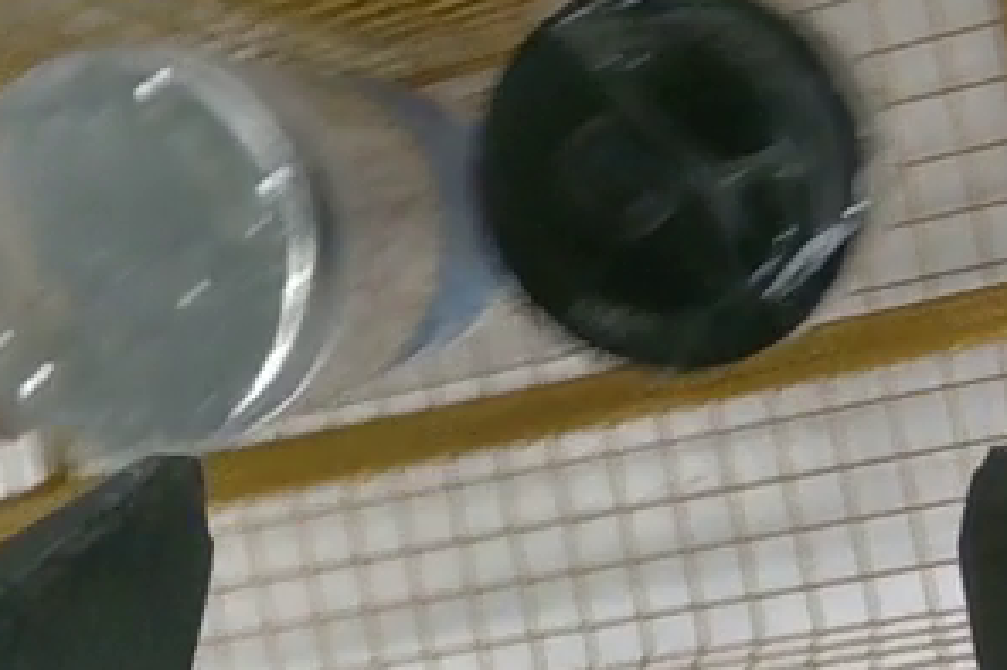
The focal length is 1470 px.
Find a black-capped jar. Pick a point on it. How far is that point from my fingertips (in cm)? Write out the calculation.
Where the fingertips would meet: pixel (584, 478), depth ≈ 14.9 cm
Black-capped jar: pixel (671, 171), depth ≈ 22.0 cm
Forward = object depth - fingertip depth = 22.0 - 14.9 = 7.1 cm
Right of the fingertips ≈ 1.2 cm
Down from the fingertips ≈ -3.7 cm
Straight-line distance = sqrt(forward^2 + right^2 + down^2) = sqrt(7.1^2 + 1.2^2 + (-3.7)^2) = 8.1 cm
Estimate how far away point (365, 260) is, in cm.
21.4
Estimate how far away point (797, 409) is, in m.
0.369
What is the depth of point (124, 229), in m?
0.197
